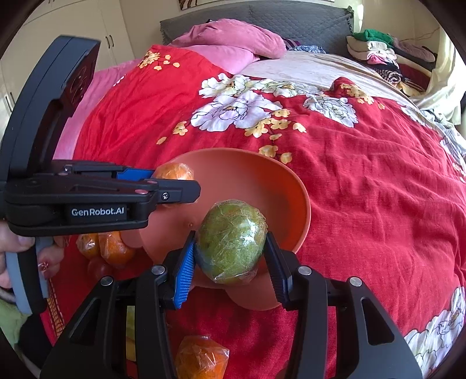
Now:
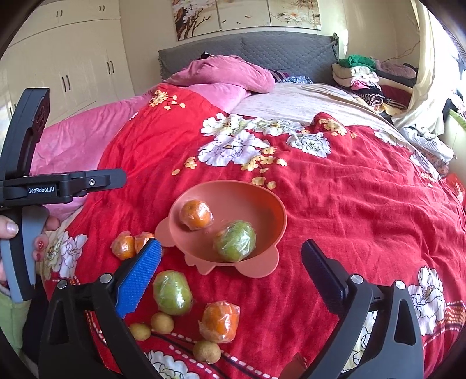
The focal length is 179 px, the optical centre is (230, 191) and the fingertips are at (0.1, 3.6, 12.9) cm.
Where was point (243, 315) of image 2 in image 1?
[234, 355]
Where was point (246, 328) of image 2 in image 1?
[237, 370]
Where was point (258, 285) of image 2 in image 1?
[260, 319]
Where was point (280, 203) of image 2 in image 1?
[299, 183]
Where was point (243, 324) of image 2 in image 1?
[234, 365]
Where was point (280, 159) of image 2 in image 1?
[298, 124]
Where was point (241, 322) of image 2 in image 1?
[231, 363]
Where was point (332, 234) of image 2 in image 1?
[370, 237]
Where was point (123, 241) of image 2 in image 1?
[86, 236]
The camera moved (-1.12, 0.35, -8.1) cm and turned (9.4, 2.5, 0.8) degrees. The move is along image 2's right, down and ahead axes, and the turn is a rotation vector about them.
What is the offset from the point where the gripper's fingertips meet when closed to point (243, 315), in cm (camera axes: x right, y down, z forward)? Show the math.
Match in image 1: (234, 355)
Lens distortion: too large to triangulate
Depth ≈ 14.6 cm
Right of the camera ≈ 1.3 cm
Down from the camera ≈ 12.2 cm
Offset = (right, down, depth) - fingertips = (1.3, 12.2, 14.6) - (0.1, 3.6, 12.9) = (1.2, 8.6, 1.7) cm
Would closing now pinch that exact spot? no
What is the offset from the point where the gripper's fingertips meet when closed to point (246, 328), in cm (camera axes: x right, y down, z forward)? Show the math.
Match in image 1: (237, 370)
Lens distortion: too large to triangulate
Depth ≈ 13.5 cm
Right of the camera ≈ 1.5 cm
Down from the camera ≈ 13.1 cm
Offset = (right, down, depth) - fingertips = (1.5, 13.1, 13.5) - (0.1, 3.6, 12.9) = (1.4, 9.5, 0.6) cm
Would closing now pinch that exact spot? no
